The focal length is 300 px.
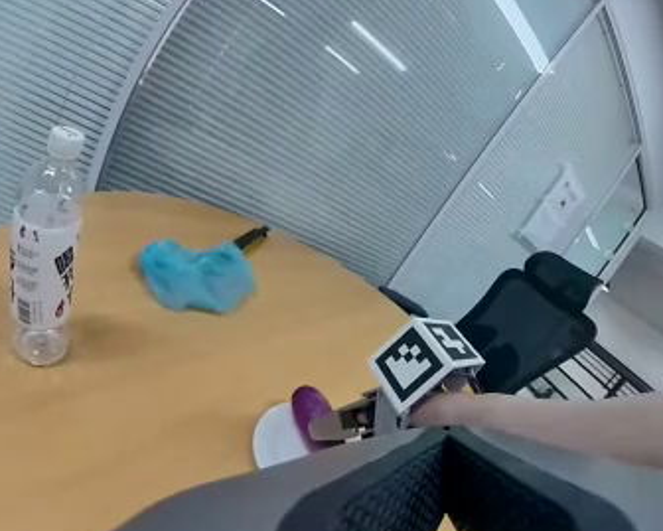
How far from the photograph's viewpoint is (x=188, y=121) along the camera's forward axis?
0.83 meters

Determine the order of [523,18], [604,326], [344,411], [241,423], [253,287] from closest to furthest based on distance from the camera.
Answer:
[344,411] → [241,423] → [253,287] → [523,18] → [604,326]

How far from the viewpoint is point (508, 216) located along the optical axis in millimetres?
1279

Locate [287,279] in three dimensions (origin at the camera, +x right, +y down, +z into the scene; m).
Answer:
(-0.107, 0.033, 0.748)

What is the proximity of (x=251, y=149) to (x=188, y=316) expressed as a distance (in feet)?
1.98

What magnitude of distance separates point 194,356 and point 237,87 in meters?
0.73

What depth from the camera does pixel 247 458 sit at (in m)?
0.31

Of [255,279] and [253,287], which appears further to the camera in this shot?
[255,279]

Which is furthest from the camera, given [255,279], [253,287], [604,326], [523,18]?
[604,326]

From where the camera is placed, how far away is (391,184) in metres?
1.07

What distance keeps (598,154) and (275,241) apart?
5.912ft

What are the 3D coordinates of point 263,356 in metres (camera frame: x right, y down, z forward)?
(-0.111, 0.140, 0.481)

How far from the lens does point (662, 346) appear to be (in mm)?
2275

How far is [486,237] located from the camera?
1311 mm

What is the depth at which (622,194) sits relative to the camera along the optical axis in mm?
1528

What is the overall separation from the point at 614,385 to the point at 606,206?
175.7 cm

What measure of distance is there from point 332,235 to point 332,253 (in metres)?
0.07

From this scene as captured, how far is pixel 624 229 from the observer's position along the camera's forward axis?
5.829 feet

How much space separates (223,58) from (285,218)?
0.51 meters

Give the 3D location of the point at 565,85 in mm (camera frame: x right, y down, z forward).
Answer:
(998, -877, 970)

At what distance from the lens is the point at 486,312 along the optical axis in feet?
3.64

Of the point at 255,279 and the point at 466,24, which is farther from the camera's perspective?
the point at 466,24

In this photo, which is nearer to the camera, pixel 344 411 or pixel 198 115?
pixel 344 411
